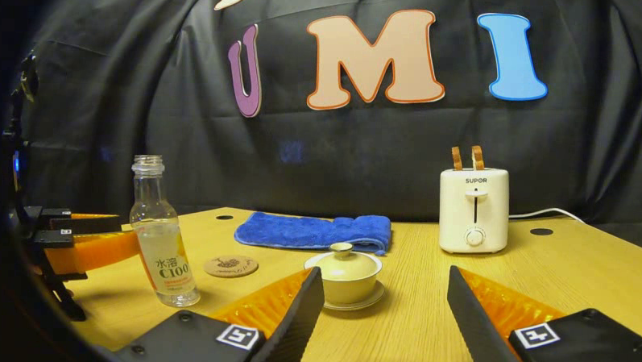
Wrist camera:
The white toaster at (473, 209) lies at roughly 38.0 centimetres from the camera.
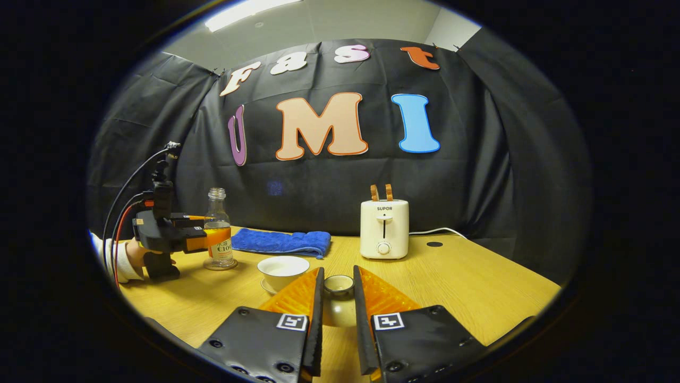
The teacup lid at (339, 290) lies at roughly 11.1 centimetres from the camera.
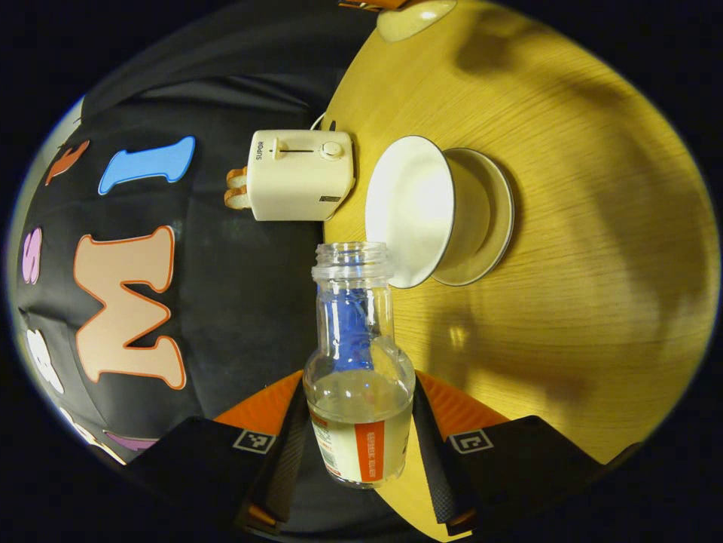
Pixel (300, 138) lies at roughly 30.1 centimetres from the camera.
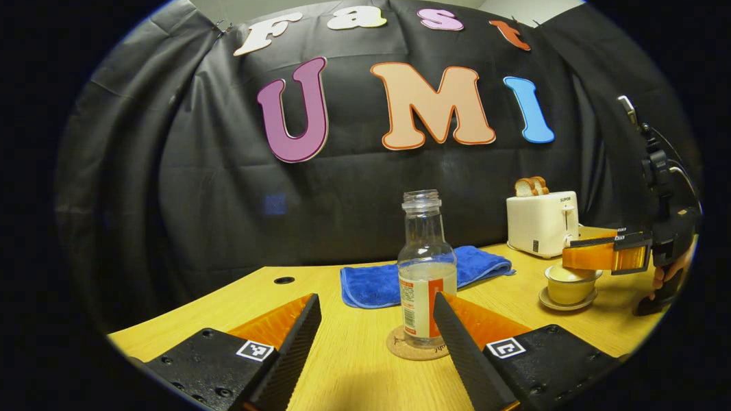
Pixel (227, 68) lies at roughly 56.3 centimetres from the camera.
